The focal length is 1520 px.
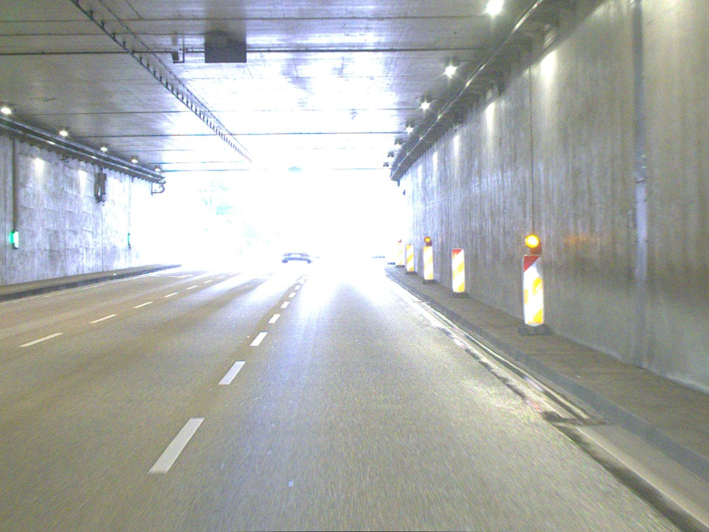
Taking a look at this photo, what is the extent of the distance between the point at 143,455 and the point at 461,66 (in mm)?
21175

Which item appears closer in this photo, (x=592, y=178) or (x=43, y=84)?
(x=592, y=178)

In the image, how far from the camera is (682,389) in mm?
14087

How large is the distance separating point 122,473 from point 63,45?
19.7 metres

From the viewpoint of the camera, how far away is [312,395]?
1478cm

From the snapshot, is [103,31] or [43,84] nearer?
[103,31]

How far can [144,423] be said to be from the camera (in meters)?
12.6

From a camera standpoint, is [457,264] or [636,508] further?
[457,264]

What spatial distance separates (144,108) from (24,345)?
73.6ft

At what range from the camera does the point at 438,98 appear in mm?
38961

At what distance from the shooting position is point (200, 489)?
30.0 ft

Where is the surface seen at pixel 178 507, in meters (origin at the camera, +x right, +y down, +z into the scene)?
(-1.00, 1.36, 8.59)

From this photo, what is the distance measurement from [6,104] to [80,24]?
15.7 meters

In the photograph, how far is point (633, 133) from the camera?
17167 millimetres

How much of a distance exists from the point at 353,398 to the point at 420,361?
455 centimetres

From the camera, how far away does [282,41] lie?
27897mm

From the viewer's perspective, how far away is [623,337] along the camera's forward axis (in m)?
17.8

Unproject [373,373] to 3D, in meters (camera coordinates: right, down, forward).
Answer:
(0.22, 1.23, 17.47)

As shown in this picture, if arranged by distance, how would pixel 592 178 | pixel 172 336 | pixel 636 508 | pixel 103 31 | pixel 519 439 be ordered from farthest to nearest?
1. pixel 103 31
2. pixel 172 336
3. pixel 592 178
4. pixel 519 439
5. pixel 636 508

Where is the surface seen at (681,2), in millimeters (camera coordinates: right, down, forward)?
(3179, -2541, 14781)

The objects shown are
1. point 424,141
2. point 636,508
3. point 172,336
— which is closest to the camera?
point 636,508

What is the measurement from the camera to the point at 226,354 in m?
19.7

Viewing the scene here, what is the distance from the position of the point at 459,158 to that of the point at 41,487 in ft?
115
